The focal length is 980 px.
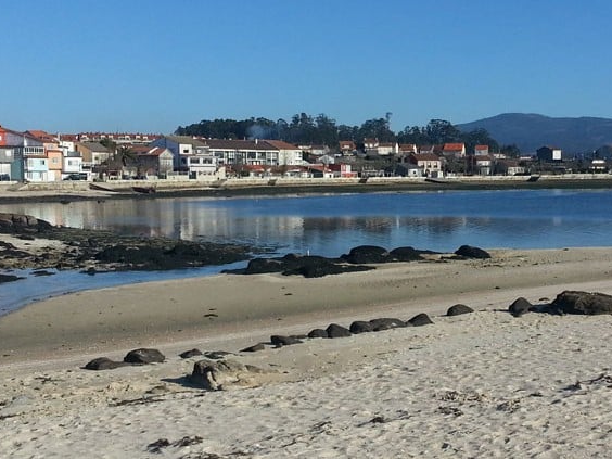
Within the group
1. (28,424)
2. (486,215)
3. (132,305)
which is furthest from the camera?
(486,215)

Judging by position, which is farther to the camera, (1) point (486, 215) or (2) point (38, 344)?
(1) point (486, 215)

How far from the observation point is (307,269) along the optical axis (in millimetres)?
23056

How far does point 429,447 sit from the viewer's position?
23.0ft

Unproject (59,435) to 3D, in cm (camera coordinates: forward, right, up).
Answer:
(809, -200, -168)

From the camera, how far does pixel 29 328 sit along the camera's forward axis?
16.2 meters

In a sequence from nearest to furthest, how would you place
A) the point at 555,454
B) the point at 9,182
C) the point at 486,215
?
the point at 555,454, the point at 486,215, the point at 9,182

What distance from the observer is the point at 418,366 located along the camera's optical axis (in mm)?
10694

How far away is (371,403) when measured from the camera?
29.0 feet

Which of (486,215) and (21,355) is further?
(486,215)

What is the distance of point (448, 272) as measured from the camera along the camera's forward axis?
23.0m

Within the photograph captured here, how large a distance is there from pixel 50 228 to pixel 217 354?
2909cm

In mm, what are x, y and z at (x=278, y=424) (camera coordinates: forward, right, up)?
(8138, -226, -1620)

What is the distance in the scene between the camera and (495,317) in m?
14.8

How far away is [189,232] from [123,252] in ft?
37.3

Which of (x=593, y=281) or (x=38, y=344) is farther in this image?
(x=593, y=281)

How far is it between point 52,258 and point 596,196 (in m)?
58.5

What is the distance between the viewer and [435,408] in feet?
27.7

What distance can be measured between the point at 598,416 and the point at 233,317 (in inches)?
399

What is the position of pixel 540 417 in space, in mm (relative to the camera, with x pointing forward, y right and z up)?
(7673, 1867, -1492)

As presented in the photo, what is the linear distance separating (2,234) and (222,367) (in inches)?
1062

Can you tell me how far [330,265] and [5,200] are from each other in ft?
140

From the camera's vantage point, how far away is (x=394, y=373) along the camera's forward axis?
1028cm
